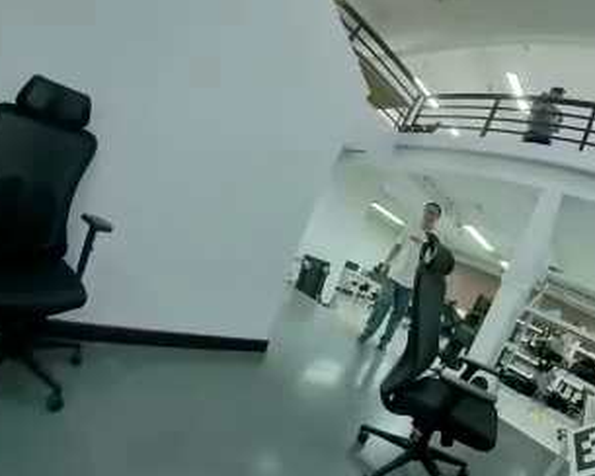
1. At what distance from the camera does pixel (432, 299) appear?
roughly 1164mm
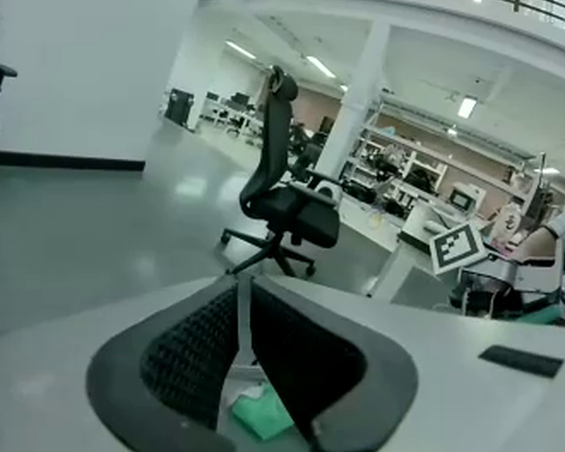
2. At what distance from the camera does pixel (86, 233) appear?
roughly 1127mm
